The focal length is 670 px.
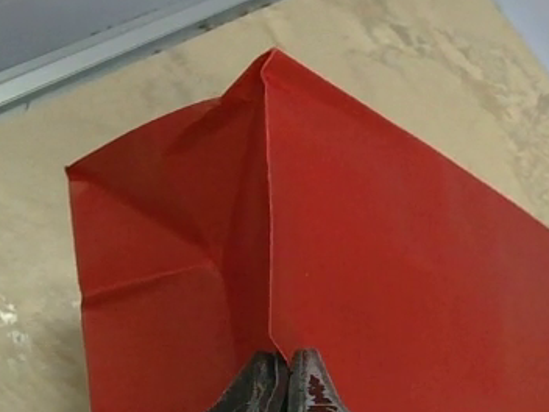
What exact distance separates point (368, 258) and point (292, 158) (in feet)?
0.122

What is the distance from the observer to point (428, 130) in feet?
1.371

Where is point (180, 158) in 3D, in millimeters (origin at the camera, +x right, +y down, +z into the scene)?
(-26, -13, 196)

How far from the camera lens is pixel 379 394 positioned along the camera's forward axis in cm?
18.3

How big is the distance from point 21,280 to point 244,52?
0.176 metres

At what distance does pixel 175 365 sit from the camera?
187 millimetres

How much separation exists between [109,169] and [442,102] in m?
0.279

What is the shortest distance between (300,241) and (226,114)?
0.134ft

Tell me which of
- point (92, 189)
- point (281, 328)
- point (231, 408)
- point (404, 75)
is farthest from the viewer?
point (404, 75)

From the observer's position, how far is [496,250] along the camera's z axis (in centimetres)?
23.9

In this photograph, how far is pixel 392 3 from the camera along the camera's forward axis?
451mm

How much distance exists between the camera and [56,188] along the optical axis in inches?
11.85

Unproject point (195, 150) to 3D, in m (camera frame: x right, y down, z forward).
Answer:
(-0.022, -0.015, 0.193)

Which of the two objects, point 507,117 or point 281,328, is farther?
point 507,117

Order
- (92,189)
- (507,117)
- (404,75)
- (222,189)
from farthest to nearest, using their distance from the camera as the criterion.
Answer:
(507,117)
(404,75)
(92,189)
(222,189)

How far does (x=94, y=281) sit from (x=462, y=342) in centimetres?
11.8

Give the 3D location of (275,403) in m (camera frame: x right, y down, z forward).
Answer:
(0.000, 0.032, 0.107)

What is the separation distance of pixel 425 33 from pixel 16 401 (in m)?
0.339

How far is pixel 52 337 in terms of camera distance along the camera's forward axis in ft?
0.897

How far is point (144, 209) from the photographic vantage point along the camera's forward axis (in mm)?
203

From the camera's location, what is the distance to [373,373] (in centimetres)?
18.3

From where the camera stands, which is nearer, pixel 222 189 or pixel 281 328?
pixel 281 328

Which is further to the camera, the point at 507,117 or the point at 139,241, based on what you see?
the point at 507,117
